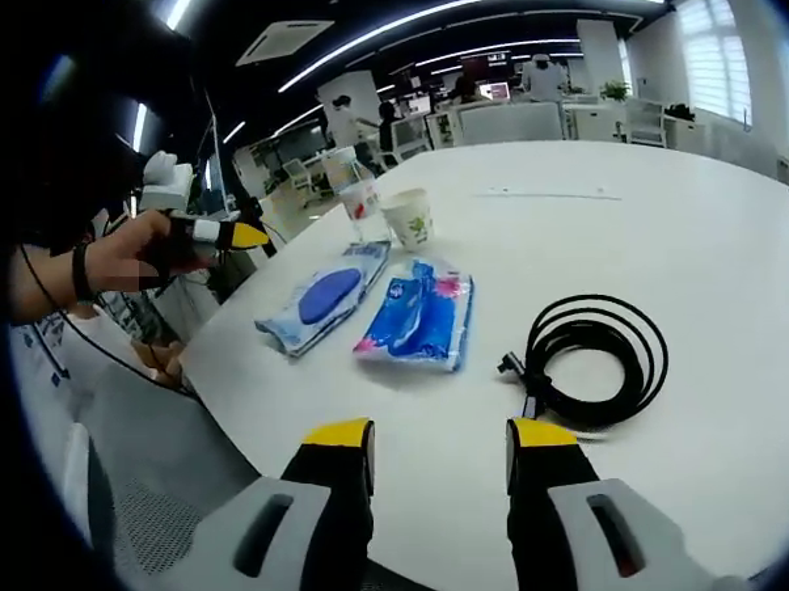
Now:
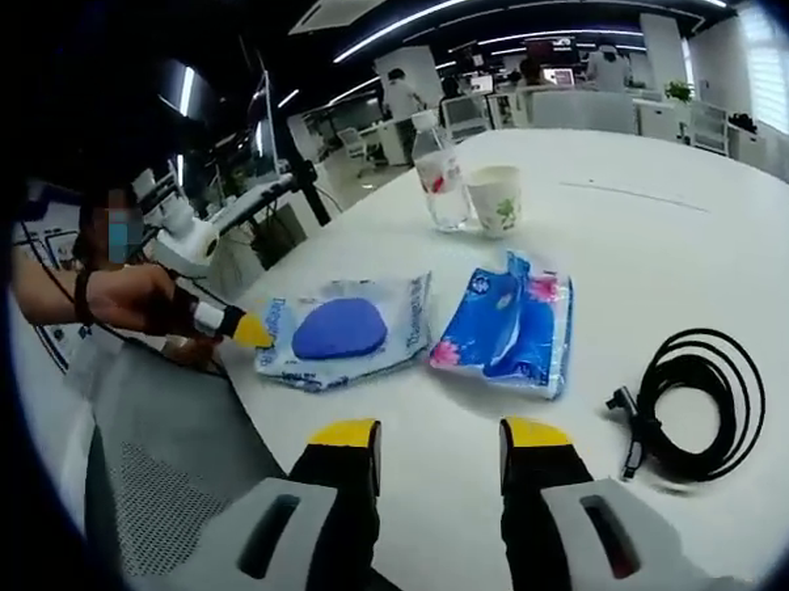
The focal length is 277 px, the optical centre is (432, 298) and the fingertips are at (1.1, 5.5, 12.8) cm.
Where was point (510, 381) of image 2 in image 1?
[414, 359]
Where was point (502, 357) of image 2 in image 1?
[405, 340]
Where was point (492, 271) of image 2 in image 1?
[405, 279]
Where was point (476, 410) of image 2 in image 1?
[392, 387]
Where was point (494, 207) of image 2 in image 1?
[407, 225]
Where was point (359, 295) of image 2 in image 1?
[300, 311]
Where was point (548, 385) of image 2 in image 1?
[447, 360]
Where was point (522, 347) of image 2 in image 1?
[426, 333]
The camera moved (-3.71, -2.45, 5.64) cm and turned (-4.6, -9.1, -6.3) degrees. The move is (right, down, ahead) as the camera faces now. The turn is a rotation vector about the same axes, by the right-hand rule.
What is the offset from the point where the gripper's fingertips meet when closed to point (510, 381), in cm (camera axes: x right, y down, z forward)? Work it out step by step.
Match in image 1: (414, 359)
Lens distortion: too large to triangulate
Depth by eye ≈ 17.6 cm
Right of the camera ≈ 5.3 cm
Down from the camera ≈ 5.7 cm
Offset = (right, down, depth) − fingertips = (5.3, 5.7, 17.6) − (1.1, 5.5, 12.8) = (4.2, 0.2, 4.8) cm
Between the fingers? no
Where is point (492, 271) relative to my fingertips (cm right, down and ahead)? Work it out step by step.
Match in image 1: (405, 279)
Lens distortion: small
With the camera's turn undone = (405, 279) rotated by (4.6, 9.1, 6.3) degrees = (452, 256)
Parallax in x = 452 − 492 = -40 px
Pixels from centre = 452 − 432 = 20 px
Depth = (focal length × move right − pixels from centre × move ahead) / parallax = (277 × (-3.71) − 20 × 5.64) / (-40) = (-1027.67 − 112.8) / (-40) = -1140.47 / (-40) = 28.5 cm
Right of the camera = (x − centre x) × depth / focal length = (492 − 432) × 28.5 / 277 = 6.2 cm
Down from the camera = (y − centre y) × depth / focal length = (271 − 298) × 28.5 / 277 = -2.8 cm
Offset = (right, down, depth) − fingertips = (6.2, -2.8, 28.5) − (1.1, 5.5, 12.8) = (5.1, -8.3, 15.7) cm
Between the fingers? no
